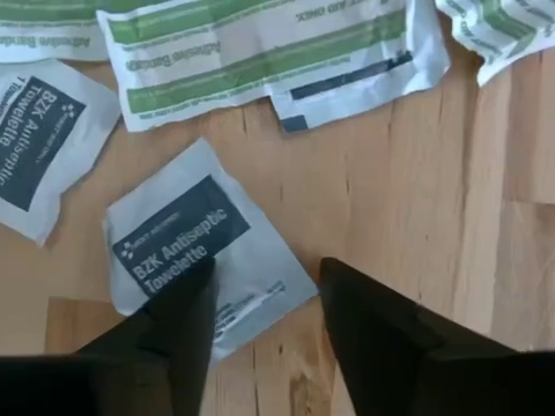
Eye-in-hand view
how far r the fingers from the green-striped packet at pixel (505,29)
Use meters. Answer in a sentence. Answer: The green-striped packet at pixel (505,29) is 0.083 m away.
